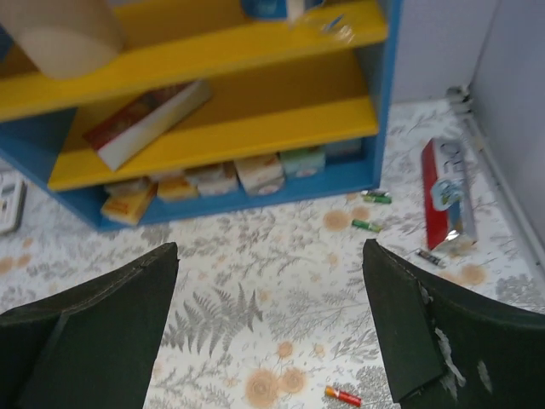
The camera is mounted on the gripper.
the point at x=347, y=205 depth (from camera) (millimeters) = 547
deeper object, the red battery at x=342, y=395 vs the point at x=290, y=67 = point at x=290, y=67
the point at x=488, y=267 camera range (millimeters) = 455
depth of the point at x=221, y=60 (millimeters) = 356
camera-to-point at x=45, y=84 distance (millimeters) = 397
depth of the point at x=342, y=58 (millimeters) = 525
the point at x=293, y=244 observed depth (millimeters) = 528
